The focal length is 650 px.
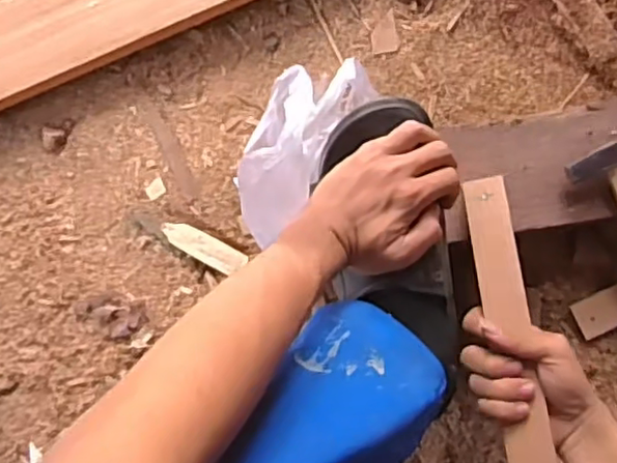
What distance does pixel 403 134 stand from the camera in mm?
520

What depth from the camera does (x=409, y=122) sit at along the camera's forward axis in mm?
525

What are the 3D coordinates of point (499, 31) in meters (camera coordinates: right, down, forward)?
(0.213, -0.223, 0.689)

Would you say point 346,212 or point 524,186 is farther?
point 524,186

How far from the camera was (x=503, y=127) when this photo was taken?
60.5 centimetres

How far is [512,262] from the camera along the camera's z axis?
0.551 m

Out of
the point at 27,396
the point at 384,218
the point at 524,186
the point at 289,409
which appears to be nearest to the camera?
the point at 289,409

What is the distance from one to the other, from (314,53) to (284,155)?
0.287 m

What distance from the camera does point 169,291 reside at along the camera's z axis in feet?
2.331

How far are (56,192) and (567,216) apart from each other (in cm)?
53.4

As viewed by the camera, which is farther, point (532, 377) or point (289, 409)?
point (532, 377)

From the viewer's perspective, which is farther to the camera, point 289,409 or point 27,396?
point 27,396

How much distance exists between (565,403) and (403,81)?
0.371 metres

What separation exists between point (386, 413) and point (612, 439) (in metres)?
0.185

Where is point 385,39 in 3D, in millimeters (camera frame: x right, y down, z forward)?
(86, -212, 703)

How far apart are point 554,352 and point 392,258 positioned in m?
0.151

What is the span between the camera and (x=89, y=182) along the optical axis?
0.751 metres

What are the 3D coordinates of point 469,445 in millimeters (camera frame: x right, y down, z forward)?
(161, 211, 640)

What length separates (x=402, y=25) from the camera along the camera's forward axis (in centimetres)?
70.2

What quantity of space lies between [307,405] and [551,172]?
12.41 inches

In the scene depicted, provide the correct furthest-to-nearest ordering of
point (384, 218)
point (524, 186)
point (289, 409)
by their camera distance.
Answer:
point (524, 186) → point (384, 218) → point (289, 409)

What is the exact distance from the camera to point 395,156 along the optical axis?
1.696 ft

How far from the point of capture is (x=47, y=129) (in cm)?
76.8
